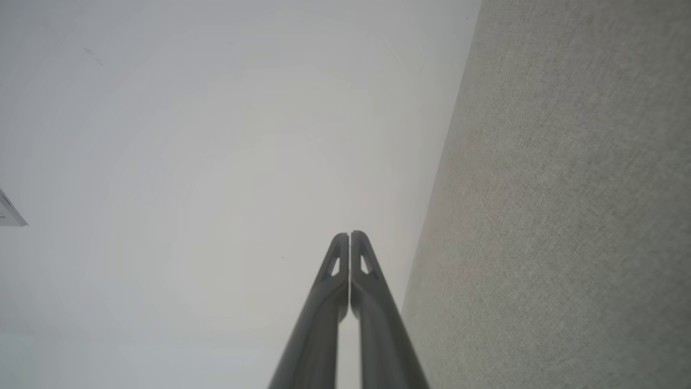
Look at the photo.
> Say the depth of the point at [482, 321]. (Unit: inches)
Somewhere near 9.8 inches.
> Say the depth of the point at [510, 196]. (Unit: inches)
Somewhere near 8.4 inches.
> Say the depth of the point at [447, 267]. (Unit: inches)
Somewhere near 13.4 inches.
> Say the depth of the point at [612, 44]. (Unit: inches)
Somewhere near 5.2 inches.
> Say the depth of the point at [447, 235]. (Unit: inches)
Somewhere near 13.6 inches.
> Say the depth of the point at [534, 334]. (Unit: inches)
Somewhere near 7.2 inches.
